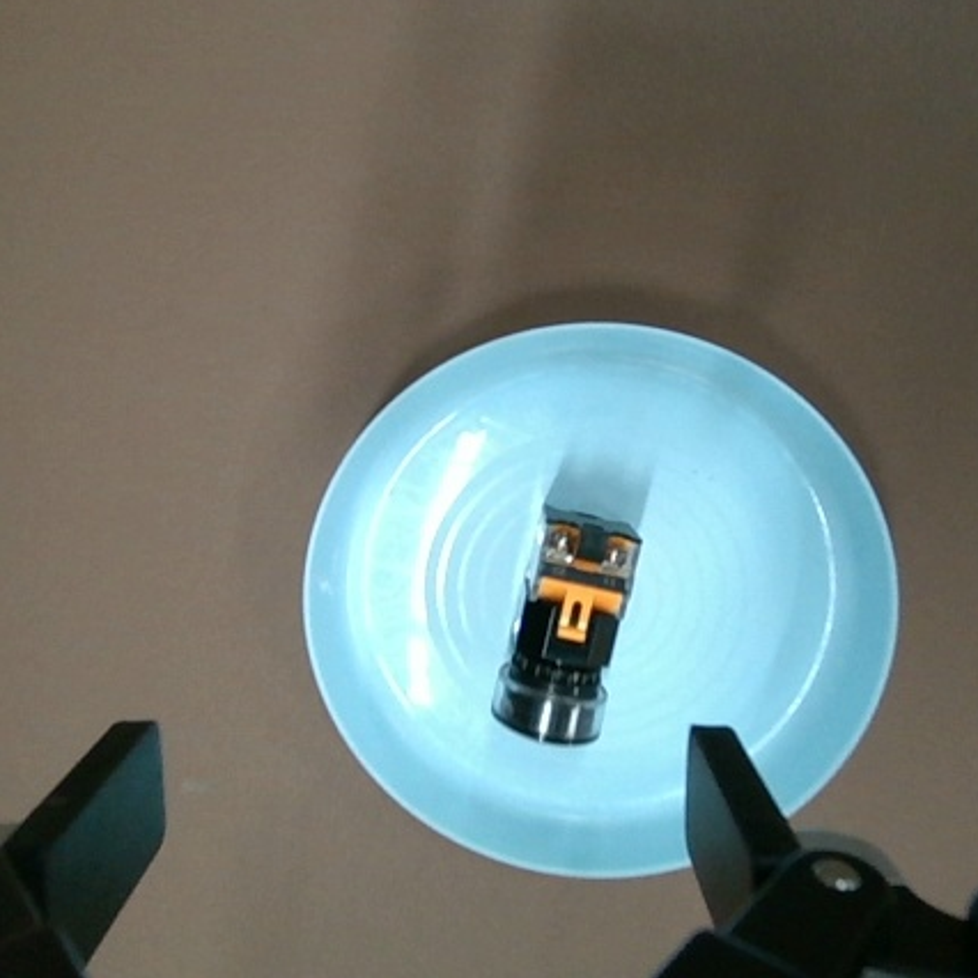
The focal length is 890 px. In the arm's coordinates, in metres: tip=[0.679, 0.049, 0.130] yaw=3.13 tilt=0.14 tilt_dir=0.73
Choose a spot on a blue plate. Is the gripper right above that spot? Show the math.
Blue plate: at (763, 611)
Where the gripper would land: (492, 558)
Gap right in the picture ≈ 0.086 m
Gap up in the picture ≈ -0.018 m
Picture right, in the arm's axes = (cos(yaw), sin(yaw)) = (cos(3.13), sin(3.13)) = (-1.000, 0.012)
Picture up, in the arm's axes = (-sin(yaw), cos(yaw)) = (-0.012, -1.000)
Move = gap right × picture right + gap up × picture up = 0.086 × (-1.000, 0.012) + (-0.018) × (-0.012, -1.000) = (-0.086, 0.019) m
Goal = tip + move = (0.679, 0.049) + (-0.086, 0.019) = (0.593, 0.068) m
Length of the move = √((-0.086)² + 0.019²) = 0.088 m
Lined up (within 0.02 m)? 0.088 ≥ 0.02, so no
